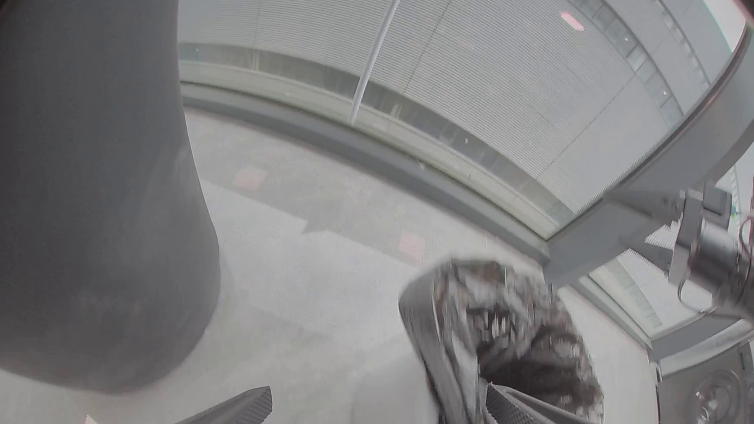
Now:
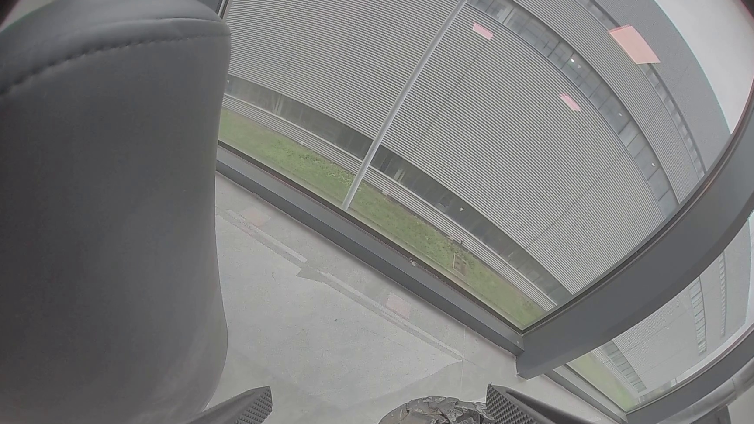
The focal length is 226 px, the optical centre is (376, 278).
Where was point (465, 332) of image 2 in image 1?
[486, 238]
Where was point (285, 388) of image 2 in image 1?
[292, 302]
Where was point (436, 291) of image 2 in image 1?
[450, 193]
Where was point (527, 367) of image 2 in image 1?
[554, 277]
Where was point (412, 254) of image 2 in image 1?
[419, 158]
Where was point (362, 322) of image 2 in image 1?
[372, 227]
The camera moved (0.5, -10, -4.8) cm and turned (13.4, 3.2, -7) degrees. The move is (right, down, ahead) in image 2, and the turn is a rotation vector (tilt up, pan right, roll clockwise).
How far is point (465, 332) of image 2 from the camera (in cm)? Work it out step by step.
Match in image 1: (486, 238)
Lens distortion: too large to triangulate
Estimated depth ≈ 66.9 cm
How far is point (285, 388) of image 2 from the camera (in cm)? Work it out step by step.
Match in image 1: (292, 302)
Lens distortion: too large to triangulate
Estimated depth ≈ 36.2 cm
